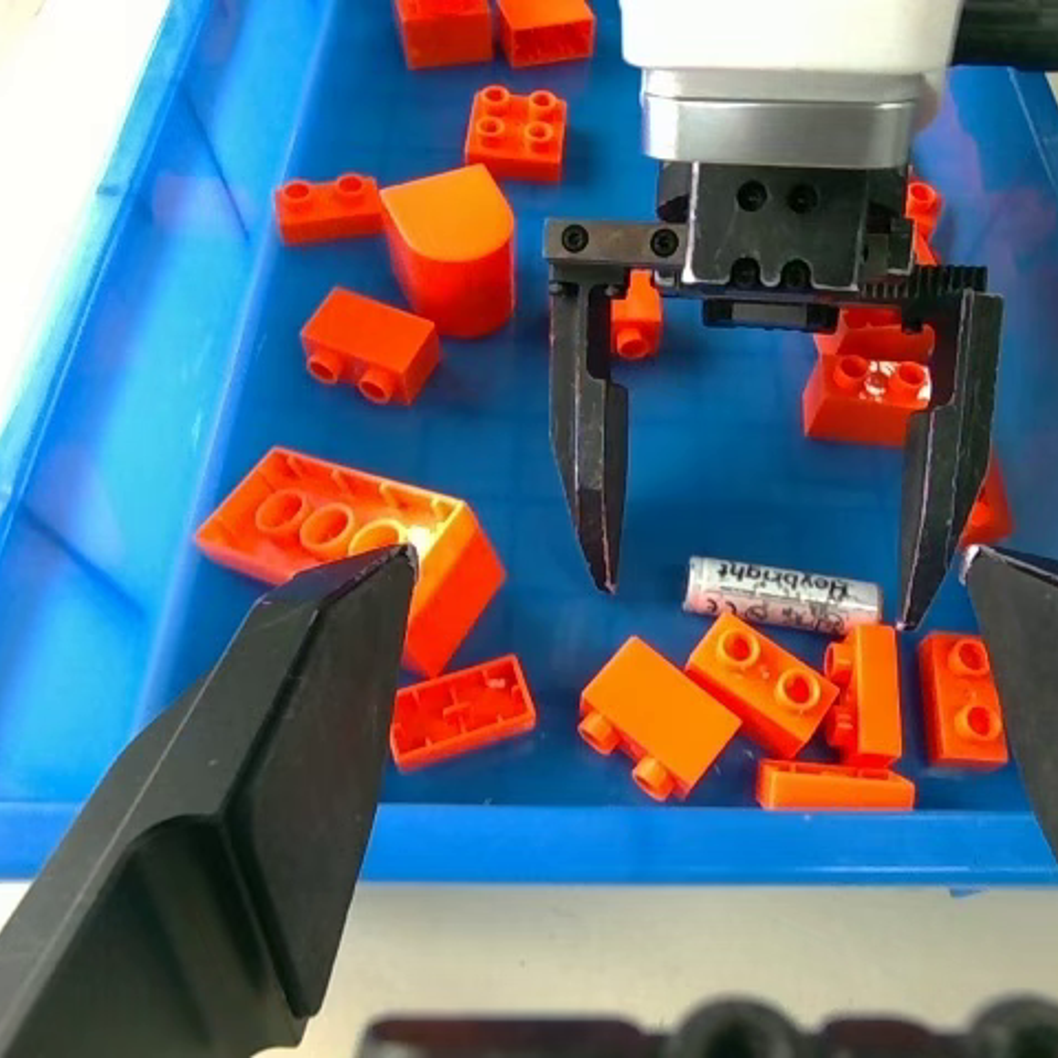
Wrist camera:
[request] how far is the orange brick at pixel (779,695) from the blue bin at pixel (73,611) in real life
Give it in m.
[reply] 0.133 meters
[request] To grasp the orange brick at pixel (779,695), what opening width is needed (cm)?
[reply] 1.7 centimeters
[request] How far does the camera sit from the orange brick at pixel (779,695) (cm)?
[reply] 17.4 centimeters
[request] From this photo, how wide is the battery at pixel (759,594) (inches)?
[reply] 0.5 inches
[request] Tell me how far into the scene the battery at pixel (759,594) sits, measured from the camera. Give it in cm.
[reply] 19.4 centimeters
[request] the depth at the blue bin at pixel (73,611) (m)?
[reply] 0.155 meters
